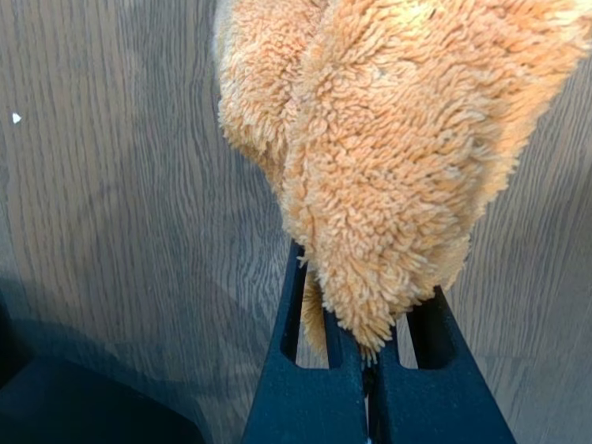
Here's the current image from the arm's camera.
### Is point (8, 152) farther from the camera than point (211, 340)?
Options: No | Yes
No

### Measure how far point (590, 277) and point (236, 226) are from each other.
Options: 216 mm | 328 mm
328 mm

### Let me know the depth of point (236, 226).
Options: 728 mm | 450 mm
450 mm

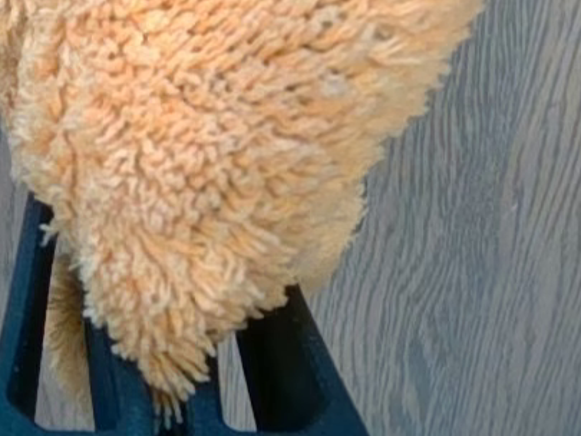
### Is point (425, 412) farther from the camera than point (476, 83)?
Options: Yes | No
Yes

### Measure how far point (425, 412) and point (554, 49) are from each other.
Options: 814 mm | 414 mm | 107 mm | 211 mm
211 mm

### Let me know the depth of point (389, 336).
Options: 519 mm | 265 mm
519 mm

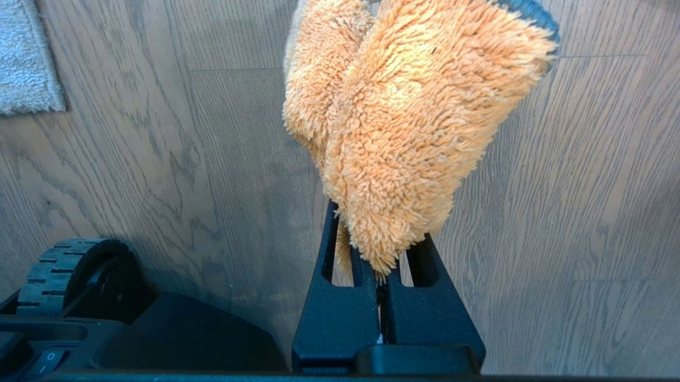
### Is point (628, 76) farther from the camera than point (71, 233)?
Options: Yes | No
No

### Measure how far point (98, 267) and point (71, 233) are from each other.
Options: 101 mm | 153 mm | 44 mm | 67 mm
101 mm

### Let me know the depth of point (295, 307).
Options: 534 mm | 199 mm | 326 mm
534 mm

